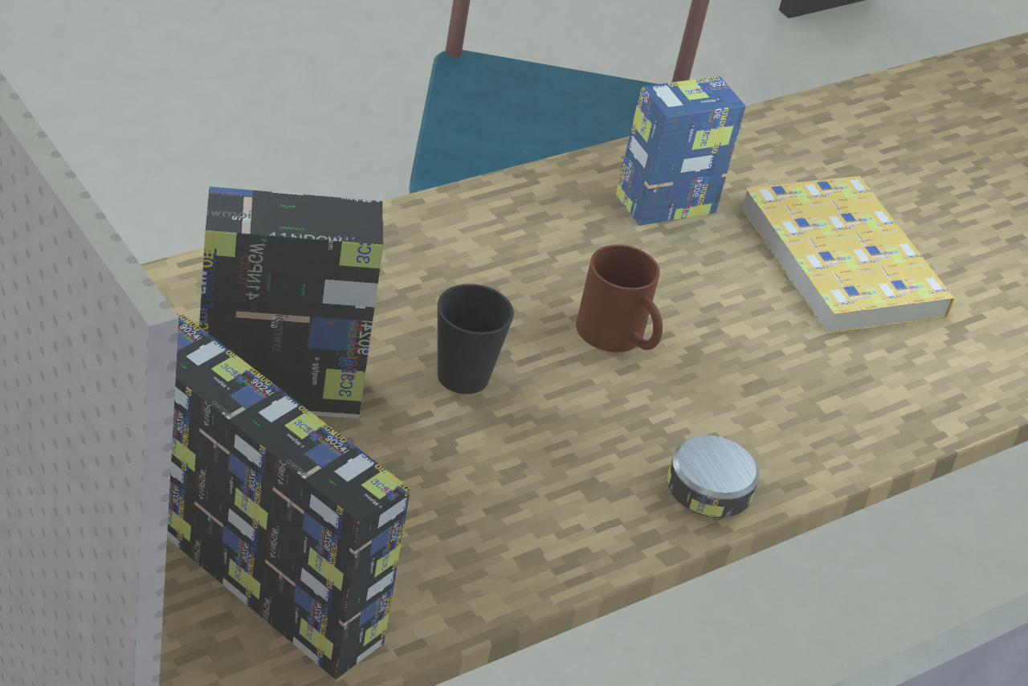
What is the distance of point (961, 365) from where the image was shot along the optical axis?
207.4 centimetres

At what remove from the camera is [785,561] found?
3083 mm

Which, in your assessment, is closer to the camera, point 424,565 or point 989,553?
point 424,565

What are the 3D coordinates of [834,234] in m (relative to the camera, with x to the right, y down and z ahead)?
(0.361, -0.123, 2.170)

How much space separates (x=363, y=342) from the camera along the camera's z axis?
180.3cm

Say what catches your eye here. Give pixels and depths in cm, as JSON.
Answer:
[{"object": "can", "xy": [712, 476], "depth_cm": 183.4}]

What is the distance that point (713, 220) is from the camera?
7.226 ft

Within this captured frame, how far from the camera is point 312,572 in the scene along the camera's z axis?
157.7 cm

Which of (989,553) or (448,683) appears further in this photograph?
(989,553)

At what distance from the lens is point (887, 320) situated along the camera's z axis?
2.104 metres

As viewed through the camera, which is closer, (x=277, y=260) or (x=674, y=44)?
(x=277, y=260)

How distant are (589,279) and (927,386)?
384 millimetres

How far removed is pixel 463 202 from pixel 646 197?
20.4 cm

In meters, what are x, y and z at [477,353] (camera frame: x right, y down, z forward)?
(-0.036, 0.010, 1.872)

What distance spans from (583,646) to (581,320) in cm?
100.2

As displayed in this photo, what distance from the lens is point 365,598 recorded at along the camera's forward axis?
1.585m

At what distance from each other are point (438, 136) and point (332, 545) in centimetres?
155.4

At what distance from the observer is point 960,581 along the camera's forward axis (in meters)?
3.109
